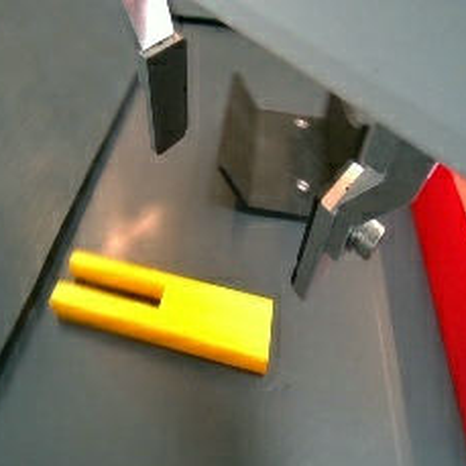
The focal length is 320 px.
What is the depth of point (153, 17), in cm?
12.9
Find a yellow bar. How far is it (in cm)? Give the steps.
Position in the image: (192, 318)
Opposite edges: (57, 283), (270, 337)
Span in pixels = sqrt((270 - 57)**2 + (337 - 283)**2) = 220 px
True span ~ 15.0 cm
Depth = focal length * true span / span in pixels = 320 * 15.0 / 220 = 21.8 cm
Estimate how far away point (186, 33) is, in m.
0.459
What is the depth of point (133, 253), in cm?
25.8
